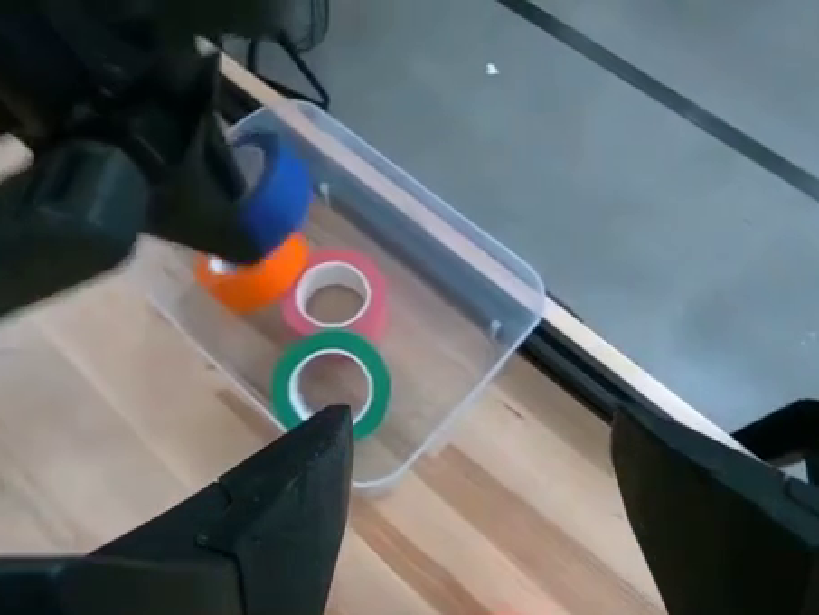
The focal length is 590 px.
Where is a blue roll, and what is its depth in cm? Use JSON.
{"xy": [277, 199], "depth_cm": 25.3}
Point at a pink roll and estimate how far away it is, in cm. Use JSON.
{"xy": [338, 268], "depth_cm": 34.5}
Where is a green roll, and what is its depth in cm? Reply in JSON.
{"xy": [335, 342], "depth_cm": 30.2}
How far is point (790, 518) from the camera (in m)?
0.064
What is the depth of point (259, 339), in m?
0.352
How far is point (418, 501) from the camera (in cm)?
31.7
